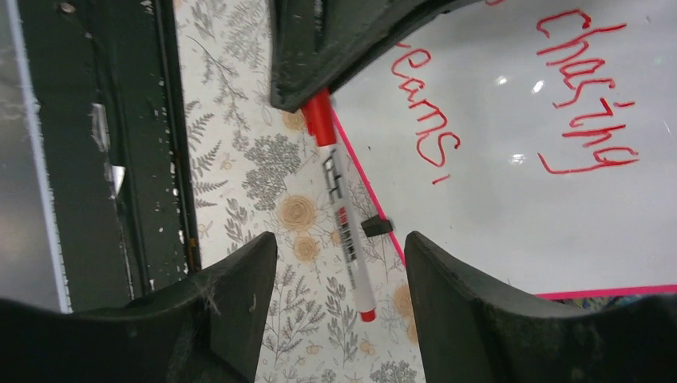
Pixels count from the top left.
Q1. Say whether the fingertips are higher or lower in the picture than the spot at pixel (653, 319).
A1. The fingertips are higher in the picture.

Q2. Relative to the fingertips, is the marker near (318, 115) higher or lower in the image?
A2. The marker near (318, 115) is higher in the image.

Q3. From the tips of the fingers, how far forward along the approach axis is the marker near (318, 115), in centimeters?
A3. Something like 5.4 cm.

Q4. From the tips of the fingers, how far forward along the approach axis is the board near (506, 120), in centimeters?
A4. Something like 13.5 cm.

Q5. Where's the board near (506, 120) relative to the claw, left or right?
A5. Right!

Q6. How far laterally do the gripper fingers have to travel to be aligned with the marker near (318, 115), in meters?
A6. 0.011 m to the left, more or less.

